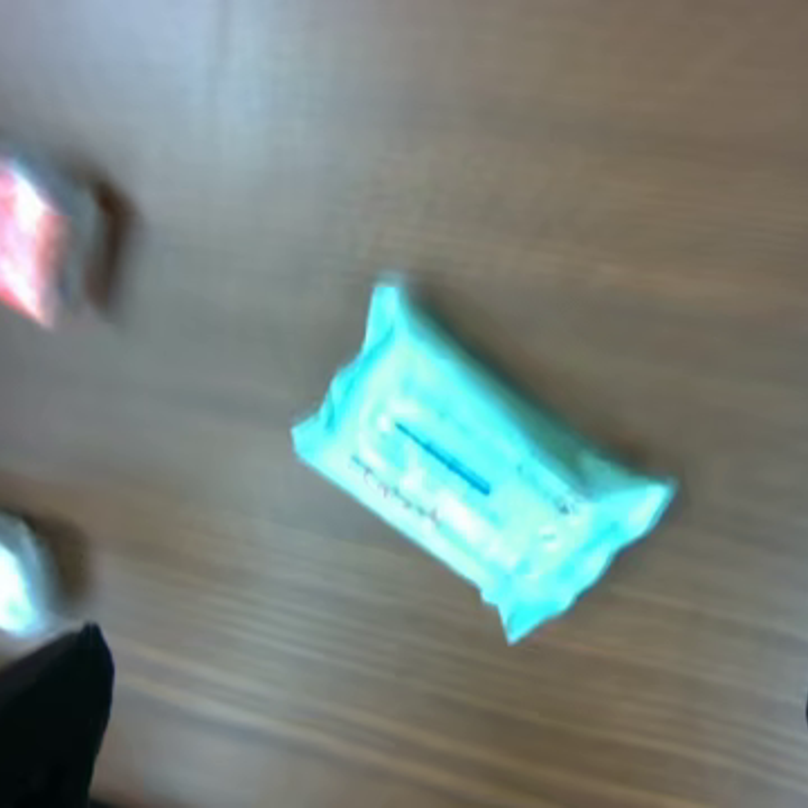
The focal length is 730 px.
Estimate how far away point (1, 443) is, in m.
0.365
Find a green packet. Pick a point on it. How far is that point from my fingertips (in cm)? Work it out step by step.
Where the fingertips would meet: pixel (458, 668), depth ≈ 9.5 cm
Green packet: pixel (425, 436), depth ≈ 26.9 cm
Ahead = object depth - fingertip depth = 26.9 - 9.5 = 17.4 cm
Right of the fingertips ≈ -1.3 cm
Down from the fingertips ≈ -2.2 cm
Total distance = √(ahead² + right² + down²) = √(17.4² + (-1.3)² + (-2.2)²) = 17.6 cm
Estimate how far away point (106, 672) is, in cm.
9.3
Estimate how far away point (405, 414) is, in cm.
26.8
